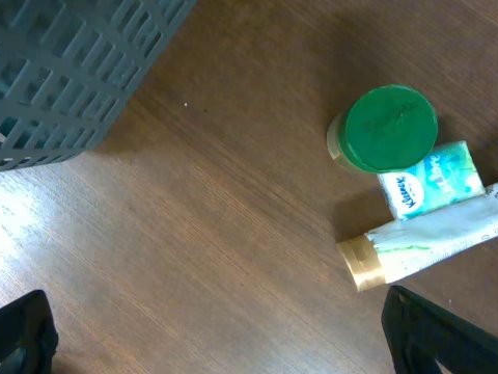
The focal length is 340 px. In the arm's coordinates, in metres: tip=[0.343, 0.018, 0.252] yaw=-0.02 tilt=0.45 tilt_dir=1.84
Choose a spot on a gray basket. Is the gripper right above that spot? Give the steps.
Gray basket: at (17, 72)
Spot straight below the gripper: (253, 215)
Error right in the image ≈ -0.123 m
Error up in the image ≈ 0.094 m
Image right, in the arm's axes = (cos(yaw), sin(yaw)) = (cos(-0.02), sin(-0.02)) = (1.000, -0.020)
Image up, in the arm's axes = (-sin(yaw), cos(yaw)) = (0.020, 1.000)
Move = error right × image right + error up × image up = -0.123 × (1.000, -0.020) + 0.094 × (0.020, 1.000) = (-0.121, 0.096) m
Goal = tip + move = (0.343, 0.018) + (-0.121, 0.096) = (0.222, 0.114) m
Distance to move = √((-0.121)² + 0.096²) = 0.154 m
Lined up (within 0.02 m)? 0.154 ≥ 0.02, so no
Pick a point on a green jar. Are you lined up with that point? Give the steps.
Green jar: at (383, 133)
Spot straight below the gripper: (253, 215)
Error right in the image ≈ 0.100 m
Error up in the image ≈ 0.073 m
Image right, in the arm's axes = (cos(yaw), sin(yaw)) = (cos(-0.02), sin(-0.02)) = (1.000, -0.020)
Image up, in the arm's axes = (-sin(yaw), cos(yaw)) = (0.020, 1.000)
Move = error right × image right + error up × image up = 0.100 × (1.000, -0.020) + 0.073 × (0.020, 1.000) = (0.101, 0.071) m
Goal = tip + move = (0.343, 0.018) + (0.101, 0.071) = (0.444, 0.089) m
Distance to move = √(0.101² + 0.071²) = 0.123 m
Lined up (within 0.02 m)? 0.123 ≥ 0.02, so no
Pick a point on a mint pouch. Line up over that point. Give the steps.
Mint pouch: at (437, 183)
Spot straight below the gripper: (253, 215)
Error right in the image ≈ 0.163 m
Error up in the image ≈ 0.036 m
Image right, in the arm's axes = (cos(yaw), sin(yaw)) = (cos(-0.02), sin(-0.02)) = (1.000, -0.020)
Image up, in the arm's axes = (-sin(yaw), cos(yaw)) = (0.020, 1.000)
Move = error right × image right + error up × image up = 0.163 × (1.000, -0.020) + 0.036 × (0.020, 1.000) = (0.164, 0.033) m
Goal = tip + move = (0.343, 0.018) + (0.164, 0.033) = (0.507, 0.051) m
Distance to move = √(0.164² + 0.033²) = 0.167 m
Lined up already (within 0.02 m)? 0.167 ≥ 0.02, so no
